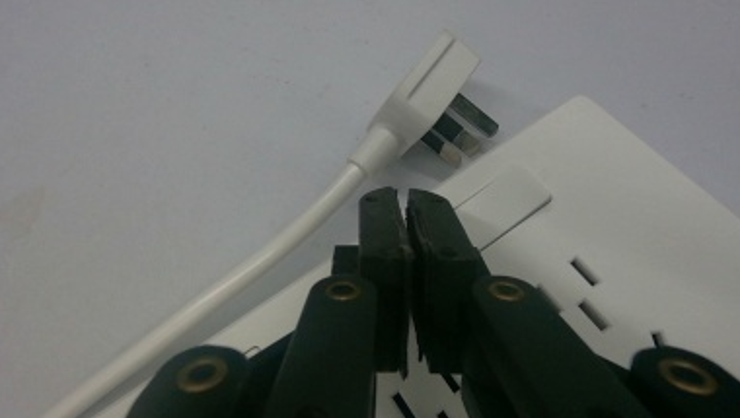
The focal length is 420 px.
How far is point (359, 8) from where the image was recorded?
19.3cm

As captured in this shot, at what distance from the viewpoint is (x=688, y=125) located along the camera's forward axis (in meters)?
0.150

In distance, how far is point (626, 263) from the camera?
10.9cm

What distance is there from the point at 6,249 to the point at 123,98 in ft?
0.251

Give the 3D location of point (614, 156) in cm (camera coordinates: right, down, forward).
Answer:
(7.0, -1.5, 12.1)

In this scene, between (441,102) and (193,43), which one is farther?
(193,43)

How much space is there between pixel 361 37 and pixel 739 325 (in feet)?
0.529

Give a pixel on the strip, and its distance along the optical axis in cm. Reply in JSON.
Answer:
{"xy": [631, 230], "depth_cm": 11.2}

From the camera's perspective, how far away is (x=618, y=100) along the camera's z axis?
0.157 meters

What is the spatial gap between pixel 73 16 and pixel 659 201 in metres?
0.271

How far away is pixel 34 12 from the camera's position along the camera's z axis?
21.9 cm

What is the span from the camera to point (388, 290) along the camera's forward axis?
78 mm

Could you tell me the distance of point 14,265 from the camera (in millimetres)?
157

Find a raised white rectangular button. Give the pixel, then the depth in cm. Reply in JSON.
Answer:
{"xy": [503, 201], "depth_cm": 11.8}

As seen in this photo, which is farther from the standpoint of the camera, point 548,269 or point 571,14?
point 571,14

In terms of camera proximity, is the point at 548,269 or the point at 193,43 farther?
the point at 193,43

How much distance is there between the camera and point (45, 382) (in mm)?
138

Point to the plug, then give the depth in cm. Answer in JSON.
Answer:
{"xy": [427, 88], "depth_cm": 12.8}

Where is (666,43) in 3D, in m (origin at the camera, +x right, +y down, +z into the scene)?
(0.117, -0.065, 0.166)

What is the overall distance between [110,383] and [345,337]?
10.9cm
